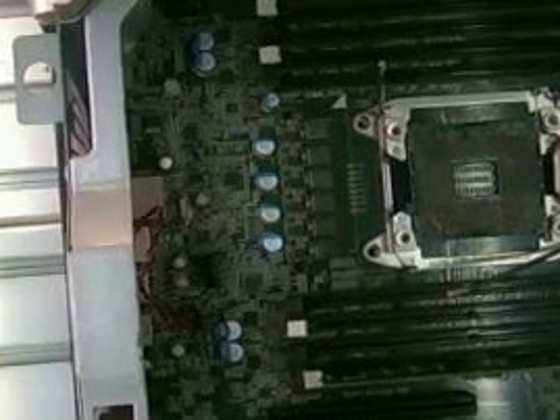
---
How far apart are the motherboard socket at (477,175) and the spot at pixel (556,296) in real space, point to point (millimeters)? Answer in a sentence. The Euclidean distance from the motherboard socket at (477,175) to the spot at pixel (556,296) measures 63 mm.
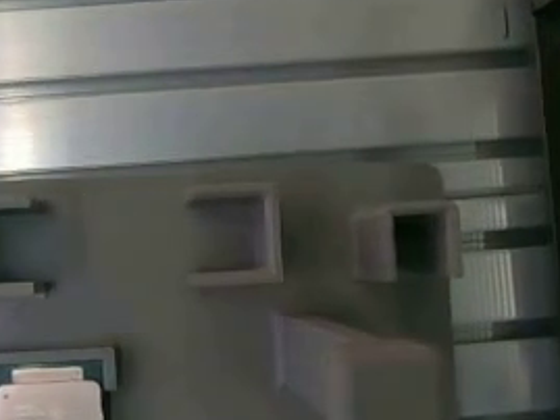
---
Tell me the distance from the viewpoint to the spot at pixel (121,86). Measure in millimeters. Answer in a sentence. The spot at pixel (121,86) lies at roughly 354 mm from the camera.
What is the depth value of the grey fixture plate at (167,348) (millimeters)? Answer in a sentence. The grey fixture plate at (167,348) has a depth from the camera of 343 mm.
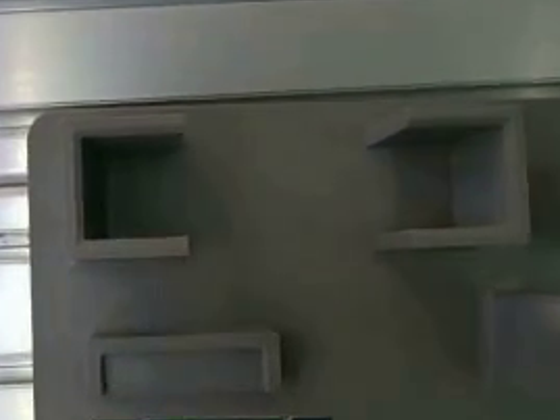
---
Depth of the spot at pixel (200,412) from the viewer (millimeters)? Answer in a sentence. The range from the camera to the spot at pixel (200,412) is 255 mm.
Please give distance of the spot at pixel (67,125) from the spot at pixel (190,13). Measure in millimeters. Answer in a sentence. A string stretched from the spot at pixel (67,125) to the spot at pixel (190,13) would measure 71 mm.
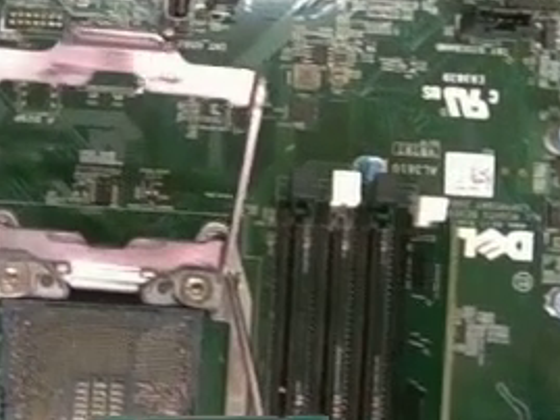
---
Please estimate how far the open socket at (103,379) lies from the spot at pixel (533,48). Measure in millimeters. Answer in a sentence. Measured in 3D, the distance from the open socket at (103,379) to the spot at pixel (533,48) is 145 mm.
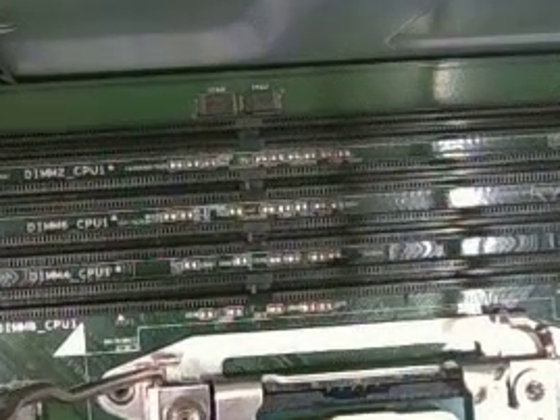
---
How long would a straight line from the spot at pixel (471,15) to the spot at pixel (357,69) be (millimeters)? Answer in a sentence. The estimated distance from the spot at pixel (357,69) to the spot at pixel (471,15) is 29 mm.
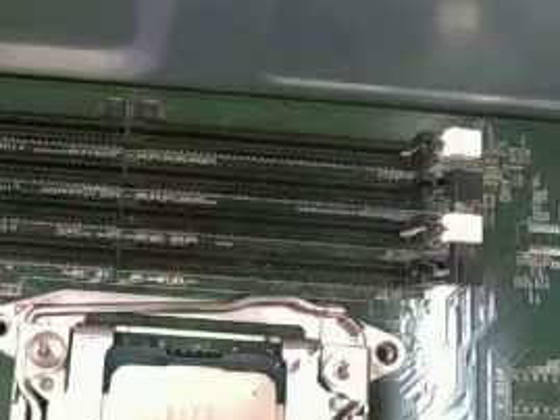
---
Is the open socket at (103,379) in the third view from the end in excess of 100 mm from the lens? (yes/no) yes
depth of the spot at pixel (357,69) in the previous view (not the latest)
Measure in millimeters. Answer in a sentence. The distance from the camera to the spot at pixel (357,69) in the previous view (not the latest) comes out to 173 mm.
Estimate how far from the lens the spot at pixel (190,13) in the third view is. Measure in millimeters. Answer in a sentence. The z-distance from the camera to the spot at pixel (190,13) in the third view is 268 mm.
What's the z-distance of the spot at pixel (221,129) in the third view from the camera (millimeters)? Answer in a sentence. The spot at pixel (221,129) in the third view has a depth from the camera of 263 mm.
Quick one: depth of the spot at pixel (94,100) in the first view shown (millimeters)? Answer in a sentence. The spot at pixel (94,100) in the first view shown appears at a camera distance of 218 mm.
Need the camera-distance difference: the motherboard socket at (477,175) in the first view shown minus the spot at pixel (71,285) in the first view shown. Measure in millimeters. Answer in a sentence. From the camera, the motherboard socket at (477,175) in the first view shown is more distant than the spot at pixel (71,285) in the first view shown by 173 mm.
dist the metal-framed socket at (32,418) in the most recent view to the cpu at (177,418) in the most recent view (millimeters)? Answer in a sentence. The distance separating the metal-framed socket at (32,418) in the most recent view and the cpu at (177,418) in the most recent view is roughly 34 mm.
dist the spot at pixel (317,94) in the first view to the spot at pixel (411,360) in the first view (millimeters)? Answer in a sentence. The distance from the spot at pixel (317,94) in the first view to the spot at pixel (411,360) in the first view is 123 mm.
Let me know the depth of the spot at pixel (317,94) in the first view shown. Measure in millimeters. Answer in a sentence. The camera sees the spot at pixel (317,94) in the first view shown at a depth of 366 mm.
